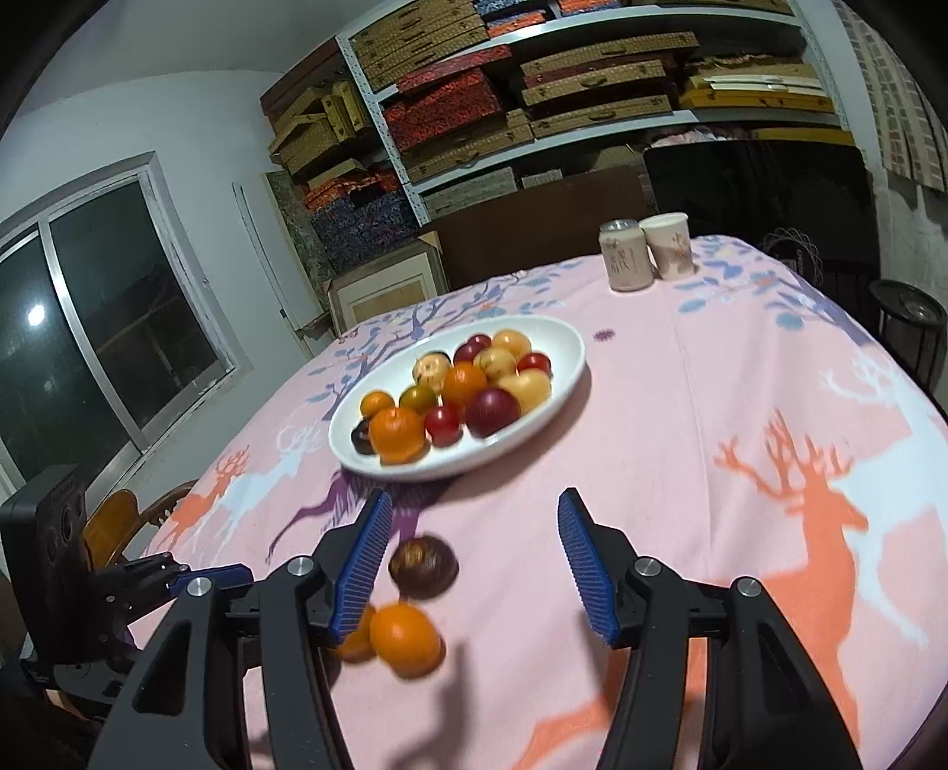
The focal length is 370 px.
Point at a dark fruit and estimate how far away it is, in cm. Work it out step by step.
Location: (492, 410)
Edge pixels: (467, 424), (514, 397)
Span in pixels = √((514 - 467)² + (424 - 397)²) = 54 px
True span ≈ 3.7 cm
Distance from the camera = focal length · true span / span in pixels = 370 · 3.7 / 54 = 25.4 cm
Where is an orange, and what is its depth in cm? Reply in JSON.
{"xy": [406, 640], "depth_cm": 14.5}
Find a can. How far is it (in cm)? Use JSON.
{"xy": [623, 247], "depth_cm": 41.3}
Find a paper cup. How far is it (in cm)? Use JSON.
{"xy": [666, 231], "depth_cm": 38.8}
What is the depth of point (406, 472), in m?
0.242
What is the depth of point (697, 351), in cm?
28.3
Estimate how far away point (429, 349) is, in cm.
44.7
